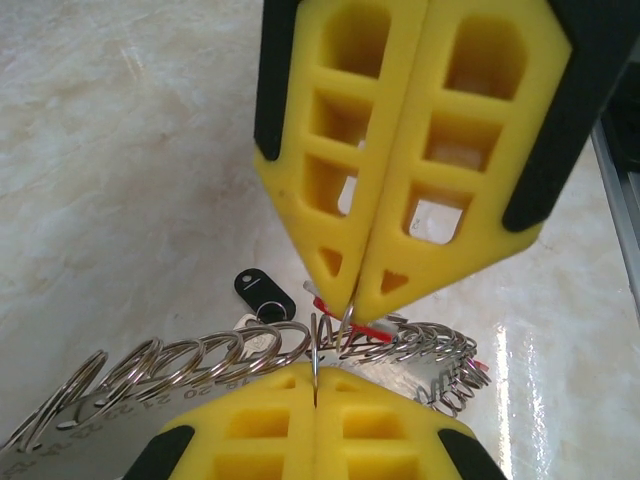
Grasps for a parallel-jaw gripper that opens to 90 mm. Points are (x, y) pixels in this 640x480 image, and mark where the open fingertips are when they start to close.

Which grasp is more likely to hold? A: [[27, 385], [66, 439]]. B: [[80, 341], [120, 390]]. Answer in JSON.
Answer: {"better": "B", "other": "slips"}

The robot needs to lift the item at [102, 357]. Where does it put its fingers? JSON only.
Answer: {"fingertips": [[78, 338], [118, 398]]}

